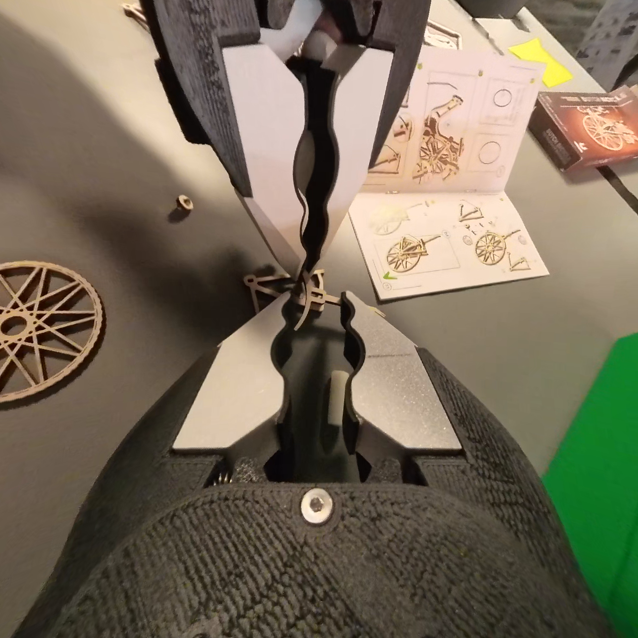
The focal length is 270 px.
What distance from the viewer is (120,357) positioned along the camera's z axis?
0.13 meters

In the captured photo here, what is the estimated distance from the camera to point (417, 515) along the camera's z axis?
49 millimetres

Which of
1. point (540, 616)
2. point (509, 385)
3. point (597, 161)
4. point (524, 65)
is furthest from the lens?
point (597, 161)

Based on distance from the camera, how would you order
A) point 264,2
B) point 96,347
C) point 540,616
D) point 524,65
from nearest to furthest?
point 540,616 < point 264,2 < point 96,347 < point 524,65

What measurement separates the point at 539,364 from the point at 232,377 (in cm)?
21.2

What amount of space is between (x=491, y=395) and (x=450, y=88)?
0.21 m

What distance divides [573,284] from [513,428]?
14.9cm

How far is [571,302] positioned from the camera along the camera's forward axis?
0.22 m

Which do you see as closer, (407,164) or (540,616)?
(540,616)

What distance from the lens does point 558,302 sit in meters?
0.22

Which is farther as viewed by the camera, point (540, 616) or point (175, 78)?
point (175, 78)

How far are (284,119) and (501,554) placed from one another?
0.12 m

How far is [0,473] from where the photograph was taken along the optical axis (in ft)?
0.35

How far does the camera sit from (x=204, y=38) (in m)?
0.07

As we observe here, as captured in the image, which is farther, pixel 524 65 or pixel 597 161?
pixel 597 161

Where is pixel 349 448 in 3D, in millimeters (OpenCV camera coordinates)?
(15, 63, 131)

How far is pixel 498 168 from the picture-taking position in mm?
235

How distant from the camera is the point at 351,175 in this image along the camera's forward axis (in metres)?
0.12

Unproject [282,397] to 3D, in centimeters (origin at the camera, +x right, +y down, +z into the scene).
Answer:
(-1.0, 2.2, 7.7)

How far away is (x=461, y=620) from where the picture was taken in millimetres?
38

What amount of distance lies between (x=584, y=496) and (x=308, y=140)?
0.714ft

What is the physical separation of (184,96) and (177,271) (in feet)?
0.31

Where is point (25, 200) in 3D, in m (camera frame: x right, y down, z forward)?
(-0.157, -0.063, 0.144)
